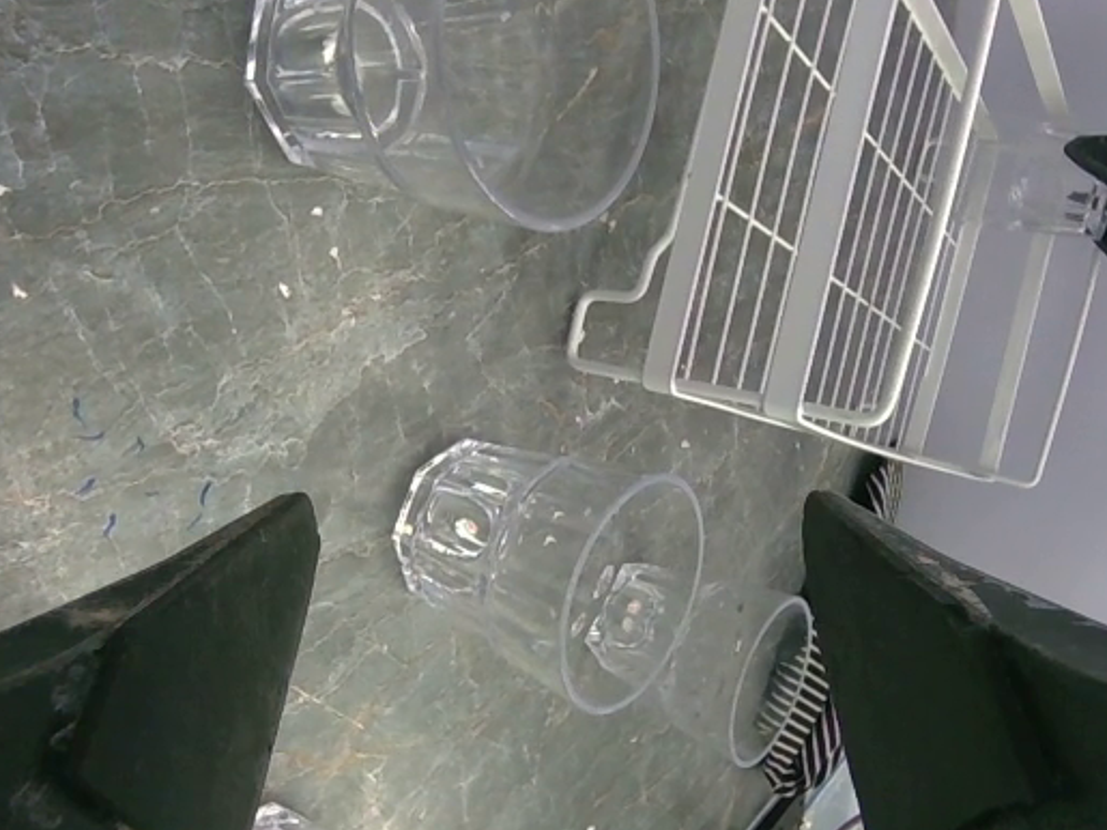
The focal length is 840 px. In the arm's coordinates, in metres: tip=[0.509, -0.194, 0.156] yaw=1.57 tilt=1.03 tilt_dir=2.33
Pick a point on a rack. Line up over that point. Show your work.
Rack: at (815, 201)
Going straight down, the gripper lands at: (177, 384)
Gap right in the picture ≈ 0.190 m
Gap up in the picture ≈ 0.046 m
Picture right, in the arm's axes = (cos(yaw), sin(yaw)) = (cos(1.57), sin(1.57)) = (0.001, 1.000)
Picture up, in the arm's axes = (-sin(yaw), cos(yaw)) = (-1.000, 0.001)
Move = gap right × picture right + gap up × picture up = 0.190 × (0.001, 1.000) + 0.046 × (-1.000, 0.001) = (-0.046, 0.190) m
Target = tip + move = (0.509, -0.194) + (-0.046, 0.190) = (0.463, -0.004) m
Distance to move = √((-0.046)² + 0.190²) = 0.195 m
Lined up before the move (within 0.02 m)? 0.195 ≥ 0.02, so no
